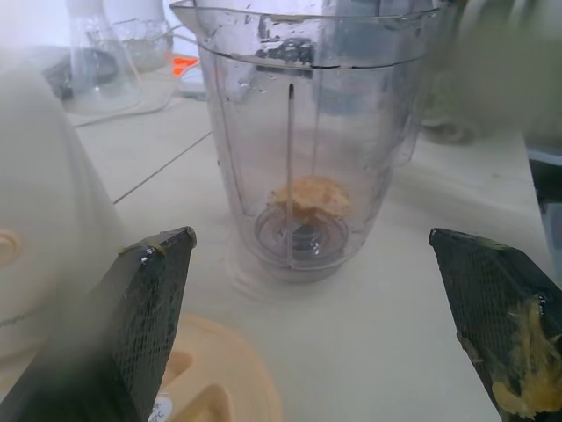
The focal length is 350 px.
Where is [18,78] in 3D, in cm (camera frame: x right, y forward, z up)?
(-13.0, 17.0, 6.6)

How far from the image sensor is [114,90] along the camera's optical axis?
0.53m

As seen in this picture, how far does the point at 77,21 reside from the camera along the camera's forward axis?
1.543 ft

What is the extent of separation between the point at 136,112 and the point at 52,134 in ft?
1.10

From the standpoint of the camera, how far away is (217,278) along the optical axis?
258 millimetres

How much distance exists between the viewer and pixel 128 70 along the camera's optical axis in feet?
1.77

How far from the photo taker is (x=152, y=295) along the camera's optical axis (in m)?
0.07

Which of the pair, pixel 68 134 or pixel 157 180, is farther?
pixel 157 180

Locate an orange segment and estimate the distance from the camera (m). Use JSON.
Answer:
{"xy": [310, 197], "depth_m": 0.200}

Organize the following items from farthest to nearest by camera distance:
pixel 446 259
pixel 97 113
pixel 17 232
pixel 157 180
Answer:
pixel 97 113 → pixel 157 180 → pixel 17 232 → pixel 446 259

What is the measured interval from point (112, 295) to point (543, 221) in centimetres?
38.9

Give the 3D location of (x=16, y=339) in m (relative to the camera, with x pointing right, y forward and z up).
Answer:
(-0.157, 0.205, -0.077)

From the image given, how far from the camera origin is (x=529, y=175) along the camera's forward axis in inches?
15.67

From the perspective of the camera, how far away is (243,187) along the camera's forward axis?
0.21 m

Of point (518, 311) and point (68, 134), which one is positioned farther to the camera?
point (68, 134)

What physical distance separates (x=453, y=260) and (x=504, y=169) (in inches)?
15.46

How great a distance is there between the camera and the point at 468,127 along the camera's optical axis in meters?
0.44

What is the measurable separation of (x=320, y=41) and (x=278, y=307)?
0.17m
